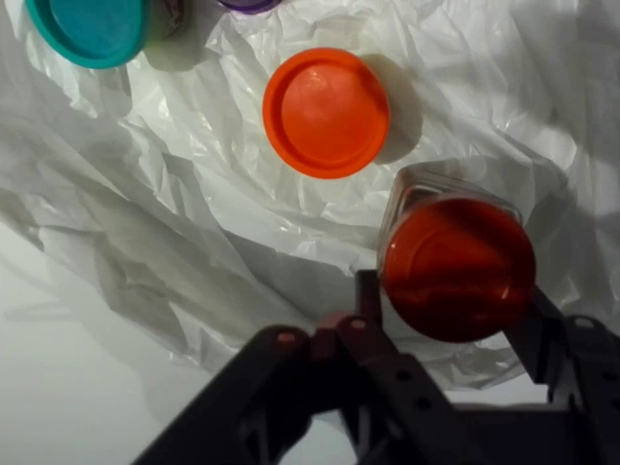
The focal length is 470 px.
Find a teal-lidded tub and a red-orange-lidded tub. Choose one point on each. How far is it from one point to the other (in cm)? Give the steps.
Teal-lidded tub: pixel (96, 28), depth ≈ 19.3 cm
Red-orange-lidded tub: pixel (326, 115), depth ≈ 19.2 cm
Gap across the image ≈ 10.0 cm
Depth gap = 19.3 − 19.2 = 0.1 cm
Total distance = √(gap across the image² + depth gap²) = √(10.0² + 0.1²) = 10.0 cm
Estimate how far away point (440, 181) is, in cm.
21.2
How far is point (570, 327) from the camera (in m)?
0.12
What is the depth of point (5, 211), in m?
0.20
